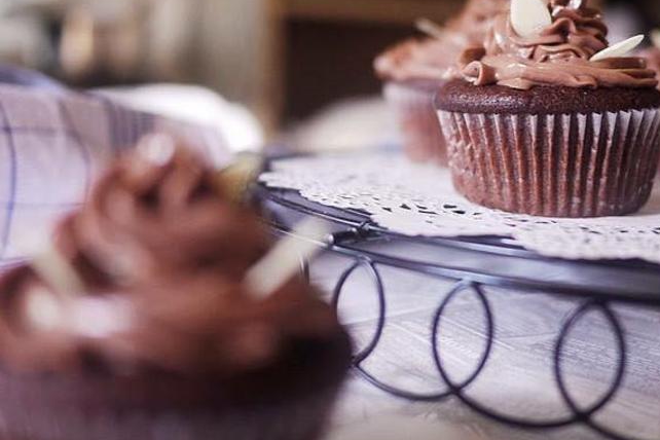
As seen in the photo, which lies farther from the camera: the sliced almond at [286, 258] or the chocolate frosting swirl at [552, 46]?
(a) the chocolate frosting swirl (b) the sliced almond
(a) the chocolate frosting swirl
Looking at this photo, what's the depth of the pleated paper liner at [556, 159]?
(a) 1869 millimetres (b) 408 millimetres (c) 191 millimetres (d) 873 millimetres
(b) 408 millimetres
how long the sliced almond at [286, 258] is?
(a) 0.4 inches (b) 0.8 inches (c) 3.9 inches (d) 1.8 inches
(b) 0.8 inches
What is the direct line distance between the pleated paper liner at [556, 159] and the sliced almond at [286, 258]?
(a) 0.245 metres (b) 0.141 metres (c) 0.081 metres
(b) 0.141 metres
